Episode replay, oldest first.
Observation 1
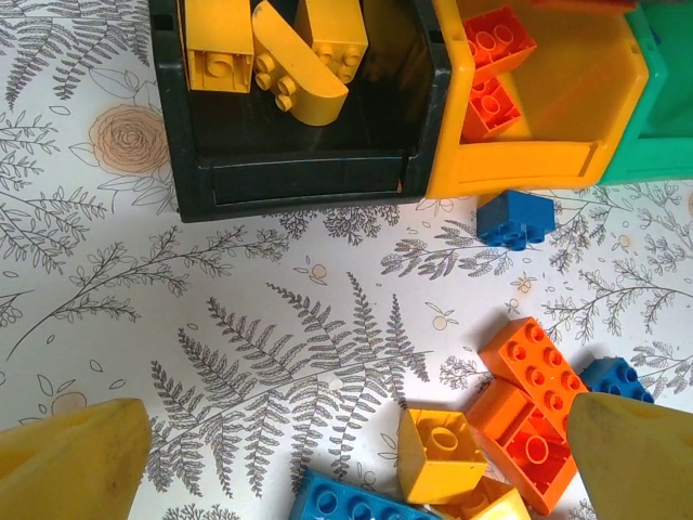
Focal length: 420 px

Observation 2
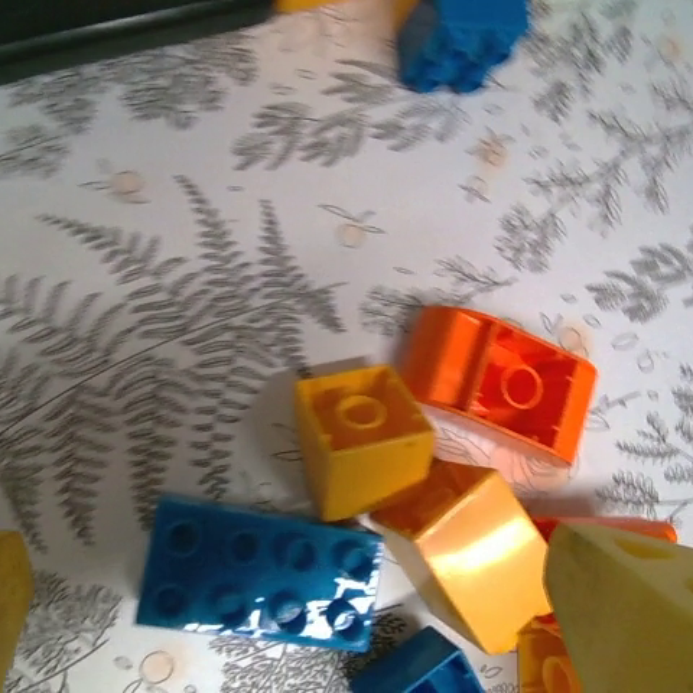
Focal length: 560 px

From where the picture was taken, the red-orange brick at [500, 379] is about 6.7 inches away.
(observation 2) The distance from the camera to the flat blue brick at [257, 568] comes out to 5.9 inches.
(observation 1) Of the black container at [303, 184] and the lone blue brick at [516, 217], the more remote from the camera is the lone blue brick.
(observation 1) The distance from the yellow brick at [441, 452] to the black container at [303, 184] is 5.4 inches.
